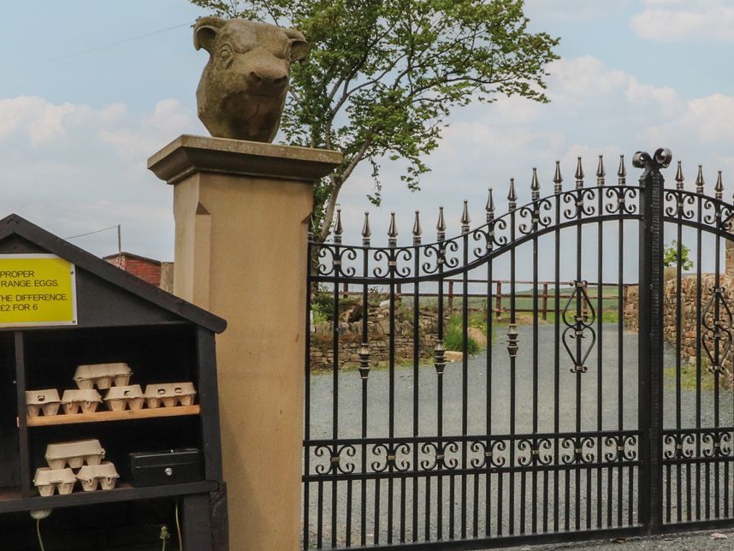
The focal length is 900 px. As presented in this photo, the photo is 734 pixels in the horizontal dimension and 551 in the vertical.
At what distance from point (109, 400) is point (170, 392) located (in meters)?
0.21

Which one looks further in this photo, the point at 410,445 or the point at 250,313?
the point at 410,445

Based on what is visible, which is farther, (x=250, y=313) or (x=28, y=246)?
(x=250, y=313)

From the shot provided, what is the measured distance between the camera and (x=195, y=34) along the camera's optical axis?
14.0 ft

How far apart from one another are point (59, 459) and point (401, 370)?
41.9 ft

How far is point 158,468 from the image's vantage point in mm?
3250

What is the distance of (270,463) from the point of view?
400cm

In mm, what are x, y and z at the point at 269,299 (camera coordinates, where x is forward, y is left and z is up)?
(4040, 425, -112)

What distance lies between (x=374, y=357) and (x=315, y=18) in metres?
8.09

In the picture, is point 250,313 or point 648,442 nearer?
point 250,313

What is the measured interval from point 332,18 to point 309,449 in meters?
17.2

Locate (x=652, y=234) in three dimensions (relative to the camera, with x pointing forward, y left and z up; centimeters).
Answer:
(551, -179, 26)

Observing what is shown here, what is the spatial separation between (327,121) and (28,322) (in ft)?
61.9

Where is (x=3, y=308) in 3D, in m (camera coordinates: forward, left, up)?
(3.19, 1.23, -0.12)

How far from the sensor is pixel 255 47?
4076 mm

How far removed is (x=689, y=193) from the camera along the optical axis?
5663 mm

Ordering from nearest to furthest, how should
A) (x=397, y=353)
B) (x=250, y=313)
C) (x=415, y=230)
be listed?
(x=250, y=313), (x=415, y=230), (x=397, y=353)

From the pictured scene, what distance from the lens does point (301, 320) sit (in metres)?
4.15

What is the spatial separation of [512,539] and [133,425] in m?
2.50

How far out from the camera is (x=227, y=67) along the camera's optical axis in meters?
4.09

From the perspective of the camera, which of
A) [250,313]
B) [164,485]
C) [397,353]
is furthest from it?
[397,353]

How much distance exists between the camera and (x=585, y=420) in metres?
10.1

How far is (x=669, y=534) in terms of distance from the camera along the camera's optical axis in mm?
5557
